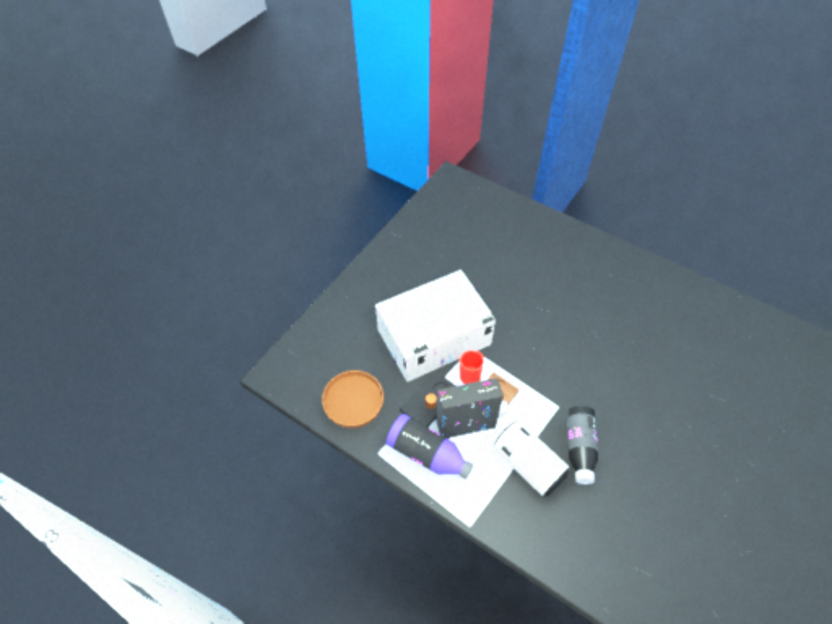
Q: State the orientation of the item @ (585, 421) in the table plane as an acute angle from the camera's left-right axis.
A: Approximately 84 deg
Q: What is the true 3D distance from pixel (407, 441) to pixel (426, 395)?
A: Approximately 0.122 m
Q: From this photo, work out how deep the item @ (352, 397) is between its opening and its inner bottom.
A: Approximately 0.013 m
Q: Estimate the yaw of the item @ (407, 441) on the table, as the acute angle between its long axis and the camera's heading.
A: Approximately 58 deg
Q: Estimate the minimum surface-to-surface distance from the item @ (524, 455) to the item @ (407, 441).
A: Approximately 0.047 m
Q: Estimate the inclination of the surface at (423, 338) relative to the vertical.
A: Approximately 89 deg
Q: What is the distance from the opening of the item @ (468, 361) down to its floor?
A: Approximately 0.057 m
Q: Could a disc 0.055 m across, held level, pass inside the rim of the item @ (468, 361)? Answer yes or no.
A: No
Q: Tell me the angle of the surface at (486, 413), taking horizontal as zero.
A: Approximately 90 deg
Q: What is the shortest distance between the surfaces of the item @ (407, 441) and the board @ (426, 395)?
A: Approximately 0.010 m
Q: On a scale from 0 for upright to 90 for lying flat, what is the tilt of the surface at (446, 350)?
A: Approximately 1 deg
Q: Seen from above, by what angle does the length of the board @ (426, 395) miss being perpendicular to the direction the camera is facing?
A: Approximately 50 deg
